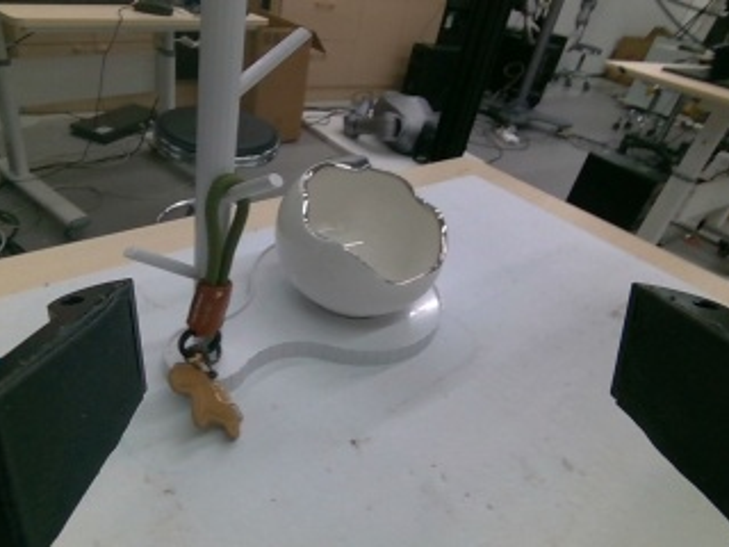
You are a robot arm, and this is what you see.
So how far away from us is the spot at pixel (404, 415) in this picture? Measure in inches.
14 inches
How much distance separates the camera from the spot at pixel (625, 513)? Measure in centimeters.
32 centimeters
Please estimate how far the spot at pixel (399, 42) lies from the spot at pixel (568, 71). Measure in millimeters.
1796 millimeters
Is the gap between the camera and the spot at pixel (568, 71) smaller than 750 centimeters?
Yep
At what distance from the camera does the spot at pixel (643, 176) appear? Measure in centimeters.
203 centimeters
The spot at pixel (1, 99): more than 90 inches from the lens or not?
Nope
